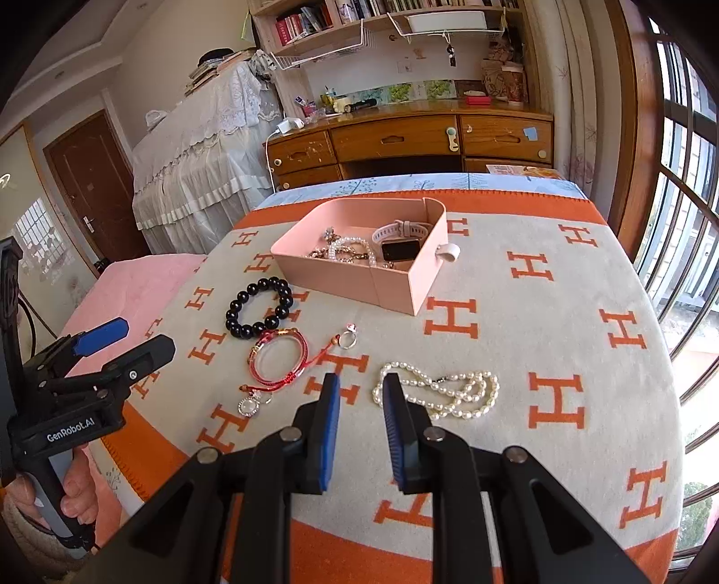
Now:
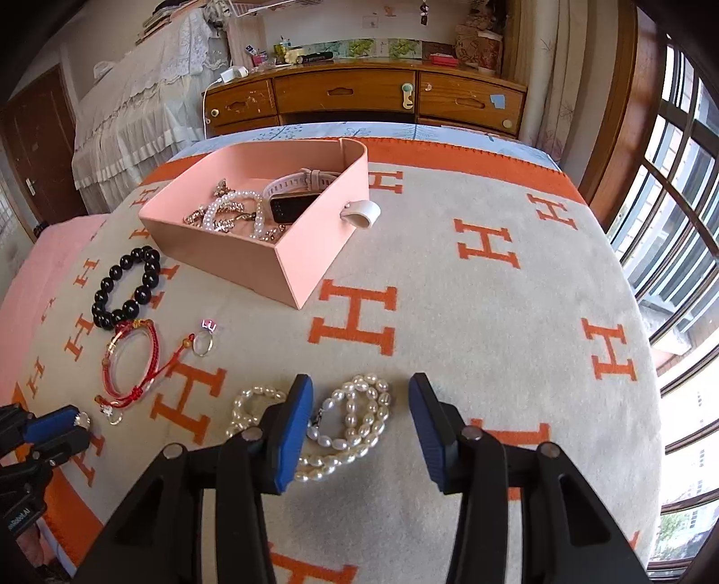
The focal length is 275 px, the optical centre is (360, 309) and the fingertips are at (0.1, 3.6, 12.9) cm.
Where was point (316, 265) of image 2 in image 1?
[424, 287]
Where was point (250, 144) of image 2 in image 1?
[347, 198]
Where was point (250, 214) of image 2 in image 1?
[362, 254]
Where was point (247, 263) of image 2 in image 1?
[379, 286]
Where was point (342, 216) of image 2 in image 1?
[436, 255]
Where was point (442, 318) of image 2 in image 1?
[505, 316]
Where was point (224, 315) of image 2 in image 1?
[359, 322]
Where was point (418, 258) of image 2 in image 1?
[486, 280]
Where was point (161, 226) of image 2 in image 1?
[296, 260]
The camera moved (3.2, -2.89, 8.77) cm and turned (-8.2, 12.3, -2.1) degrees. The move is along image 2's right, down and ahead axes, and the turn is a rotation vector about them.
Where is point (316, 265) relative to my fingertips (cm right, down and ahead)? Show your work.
Same point in image 1: (424, 287)
Lens distortion: small
Corrected for the turn = (424, 287) rotated by (8.2, -12.3, 2.1) degrees = (366, 249)
Parallax in x = 366 - 316 = 50 px
Pixels from centre = 366 - 360 = 6 px
Depth = (focal length * move right - pixels from centre * move ahead) / parallax = (275 * 3.2 - 6 * 8.77) / 50 = (880 - 52.62) / 50 = 827.38 / 50 = 16.5 cm
Right of the camera = (x - centre x) * depth / focal length = (316 - 360) * 16.5 / 275 = -2.6 cm
Down from the camera = (y - centre y) * depth / focal length = (265 - 309) * 16.5 / 275 = -2.6 cm
Offset = (right, down, depth) - fingertips = (-2.6, -2.6, 16.5) - (0.1, 3.6, 12.9) = (-2.7, -6.2, 3.6) cm
Between the fingers? no
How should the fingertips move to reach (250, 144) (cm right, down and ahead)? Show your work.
Same point in image 1: (347, 198)
Lens distortion: too large to triangulate
Depth ~ 22.2 cm
Right of the camera ~ -11.0 cm
Down from the camera ~ -16.5 cm
Offset = (right, down, depth) - fingertips = (-11.0, -16.5, 22.2) - (0.1, 3.6, 12.9) = (-11.1, -20.1, 9.3) cm
Between the fingers? no
